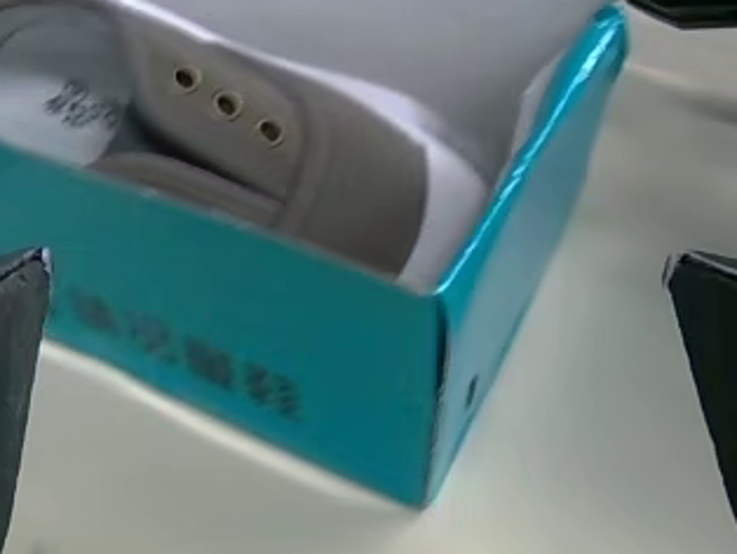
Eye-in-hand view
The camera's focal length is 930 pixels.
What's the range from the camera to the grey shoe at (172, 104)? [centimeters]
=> It's 25.0 cm away.
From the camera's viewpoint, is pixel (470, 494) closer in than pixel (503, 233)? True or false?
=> False
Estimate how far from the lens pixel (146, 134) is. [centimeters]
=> The camera is 26.3 cm from pixel (146, 134).
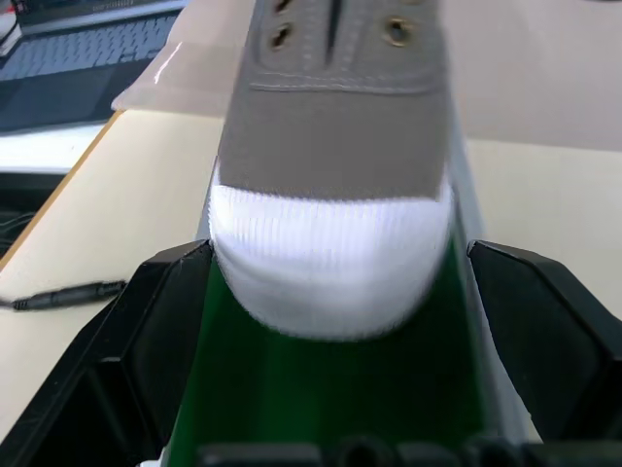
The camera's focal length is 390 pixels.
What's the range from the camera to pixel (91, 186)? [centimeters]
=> It's 24.7 cm away.
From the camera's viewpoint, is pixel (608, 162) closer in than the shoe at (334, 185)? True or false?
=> False
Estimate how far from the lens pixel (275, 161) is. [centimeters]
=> The camera is 8.7 cm from pixel (275, 161).
